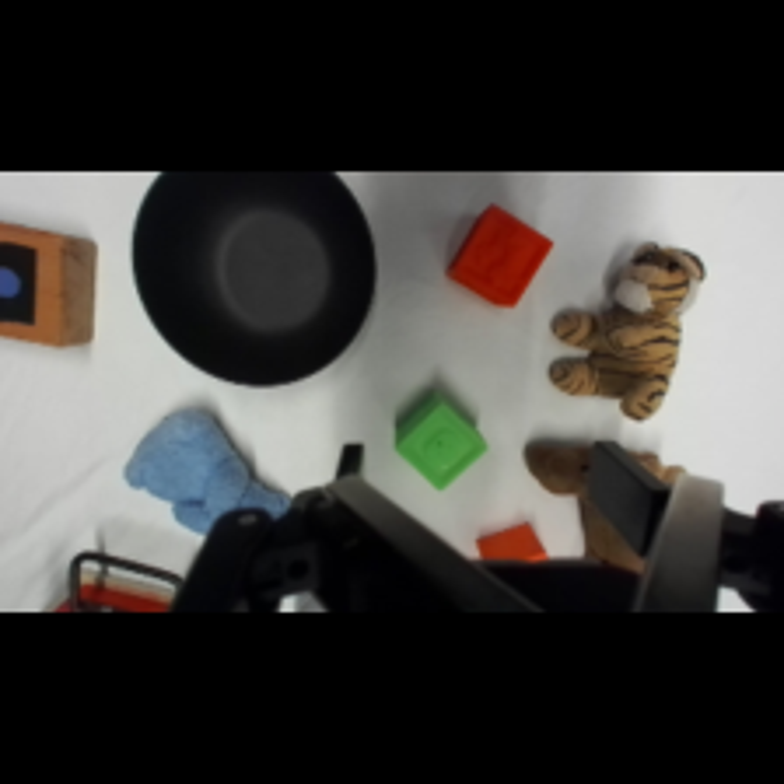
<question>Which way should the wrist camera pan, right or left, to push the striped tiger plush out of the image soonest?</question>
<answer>left</answer>
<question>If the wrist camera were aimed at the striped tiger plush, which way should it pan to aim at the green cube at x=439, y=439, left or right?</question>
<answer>left</answer>
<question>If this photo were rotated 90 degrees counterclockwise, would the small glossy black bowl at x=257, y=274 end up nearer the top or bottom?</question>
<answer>bottom</answer>
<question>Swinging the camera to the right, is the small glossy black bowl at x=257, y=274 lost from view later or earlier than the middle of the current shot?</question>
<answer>earlier</answer>
